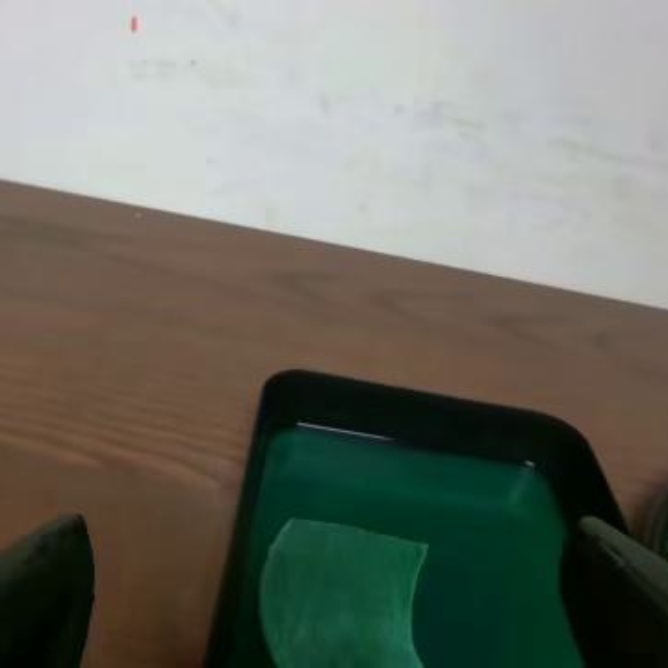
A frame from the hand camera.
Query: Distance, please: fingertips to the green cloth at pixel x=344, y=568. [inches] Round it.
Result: Approximately 7 inches.
